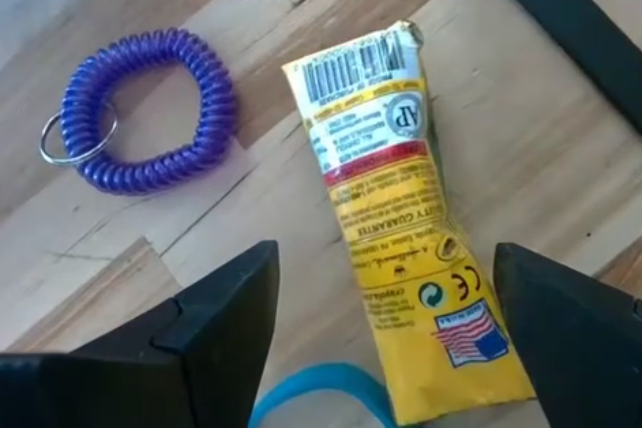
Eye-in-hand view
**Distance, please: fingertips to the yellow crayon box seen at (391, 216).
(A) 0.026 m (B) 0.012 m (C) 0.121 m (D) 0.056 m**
(B) 0.012 m

